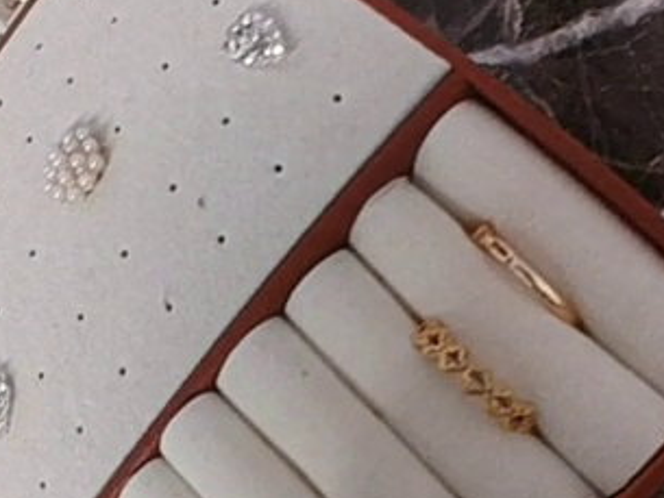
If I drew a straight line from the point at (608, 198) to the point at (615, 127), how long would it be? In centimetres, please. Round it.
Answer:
Roughly 3 centimetres.
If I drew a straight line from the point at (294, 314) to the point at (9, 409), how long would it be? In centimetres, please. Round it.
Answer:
Roughly 6 centimetres.
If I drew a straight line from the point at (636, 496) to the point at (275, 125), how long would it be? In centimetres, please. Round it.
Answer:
Roughly 8 centimetres.
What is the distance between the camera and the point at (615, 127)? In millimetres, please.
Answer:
Close to 122 millimetres.
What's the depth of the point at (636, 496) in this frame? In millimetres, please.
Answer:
Around 92 millimetres.
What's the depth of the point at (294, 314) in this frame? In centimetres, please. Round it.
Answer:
12 centimetres.
